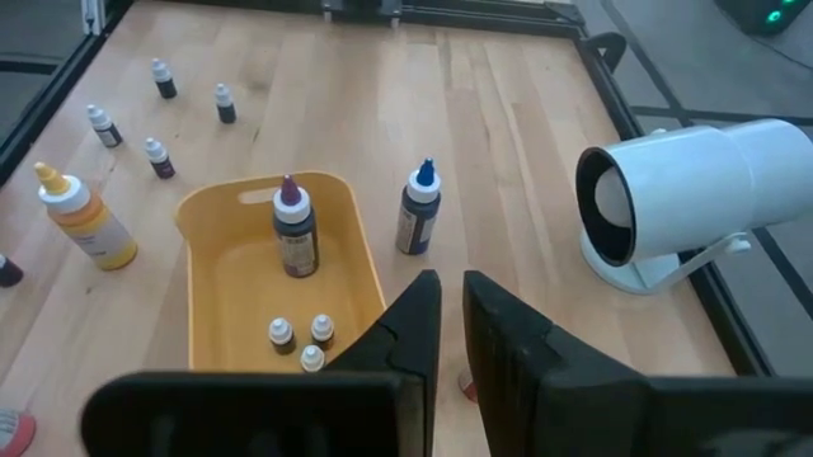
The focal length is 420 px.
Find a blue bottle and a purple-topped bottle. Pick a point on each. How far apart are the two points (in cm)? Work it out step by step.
Blue bottle: at (422, 189), depth ≈ 34.8 cm
Purple-topped bottle: at (295, 216), depth ≈ 31.9 cm
Offset across the image ≈ 10.2 cm
Depth offset = 34.8 - 31.9 = 2.9 cm
Straight-line distance = sqrt(offset across the image^2 + depth offset^2) = sqrt(10.2^2 + 2.9^2) = 10.6 cm
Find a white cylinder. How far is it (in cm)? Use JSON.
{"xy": [709, 183], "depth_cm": 31.4}
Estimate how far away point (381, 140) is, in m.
0.512
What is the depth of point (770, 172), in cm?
31.5
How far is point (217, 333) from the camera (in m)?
0.342
